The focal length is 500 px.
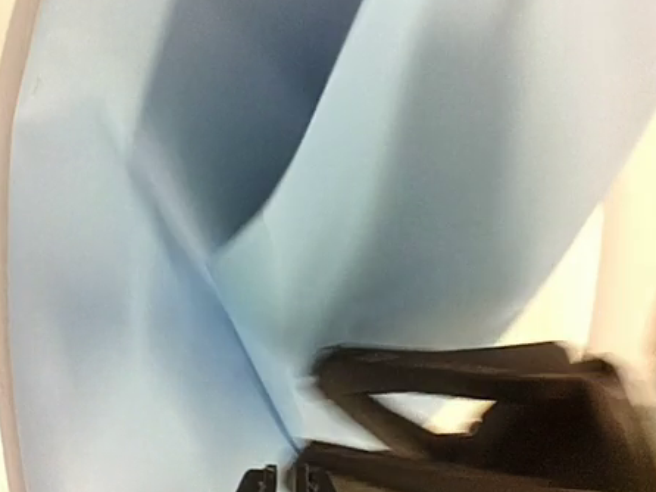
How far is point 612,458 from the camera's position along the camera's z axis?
106mm

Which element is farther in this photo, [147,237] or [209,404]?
[209,404]

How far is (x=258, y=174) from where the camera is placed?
18.0 cm

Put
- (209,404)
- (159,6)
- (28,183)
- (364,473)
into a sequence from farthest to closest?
1. (209,404)
2. (159,6)
3. (28,183)
4. (364,473)

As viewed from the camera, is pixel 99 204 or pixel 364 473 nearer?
pixel 364 473

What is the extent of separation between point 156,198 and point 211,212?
21 millimetres

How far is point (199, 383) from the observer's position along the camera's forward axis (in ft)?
0.564

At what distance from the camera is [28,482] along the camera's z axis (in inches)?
4.99

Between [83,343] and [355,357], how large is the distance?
0.271 ft

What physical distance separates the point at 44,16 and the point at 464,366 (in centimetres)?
15.7

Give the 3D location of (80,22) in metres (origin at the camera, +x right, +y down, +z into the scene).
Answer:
(-0.072, -0.066, 0.125)

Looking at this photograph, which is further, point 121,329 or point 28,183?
point 121,329

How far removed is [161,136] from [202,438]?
0.110 m

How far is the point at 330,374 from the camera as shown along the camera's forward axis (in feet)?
0.485

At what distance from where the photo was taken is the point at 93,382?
0.466ft

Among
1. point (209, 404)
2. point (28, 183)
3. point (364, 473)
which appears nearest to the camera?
point (364, 473)

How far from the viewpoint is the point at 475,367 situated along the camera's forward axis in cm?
13.8

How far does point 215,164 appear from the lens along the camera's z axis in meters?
0.166

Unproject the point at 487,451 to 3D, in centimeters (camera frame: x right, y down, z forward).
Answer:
(5.0, 6.3, 14.1)

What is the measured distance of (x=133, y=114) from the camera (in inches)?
5.61

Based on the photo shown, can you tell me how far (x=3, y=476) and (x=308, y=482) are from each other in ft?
0.342

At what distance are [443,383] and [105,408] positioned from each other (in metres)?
0.107

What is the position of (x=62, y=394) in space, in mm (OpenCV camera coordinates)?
(-81, 46, 135)
